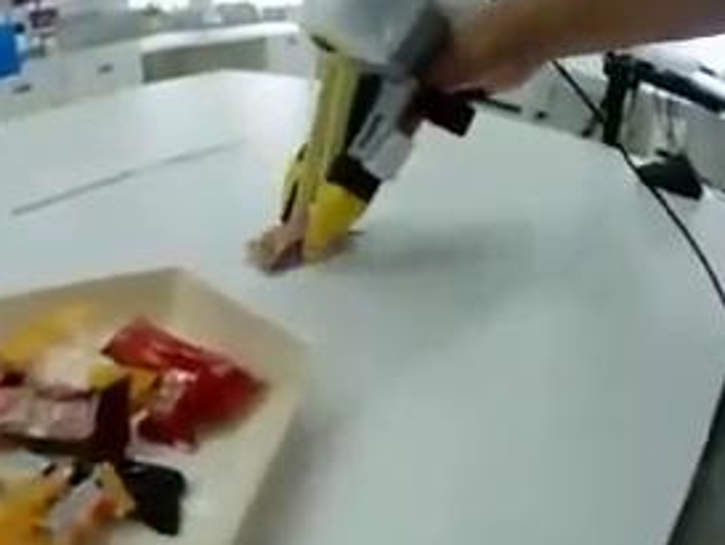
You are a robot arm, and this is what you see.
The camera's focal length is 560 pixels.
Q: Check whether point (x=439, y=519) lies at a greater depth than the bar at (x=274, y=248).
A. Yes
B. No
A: B. No
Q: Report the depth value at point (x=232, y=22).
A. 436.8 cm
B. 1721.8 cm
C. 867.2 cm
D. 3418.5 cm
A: A. 436.8 cm
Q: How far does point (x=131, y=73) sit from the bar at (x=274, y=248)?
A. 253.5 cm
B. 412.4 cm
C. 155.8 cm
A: A. 253.5 cm
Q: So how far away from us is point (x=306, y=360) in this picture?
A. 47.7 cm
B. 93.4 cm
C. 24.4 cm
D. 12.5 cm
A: C. 24.4 cm
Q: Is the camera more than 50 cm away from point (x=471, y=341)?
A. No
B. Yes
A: A. No
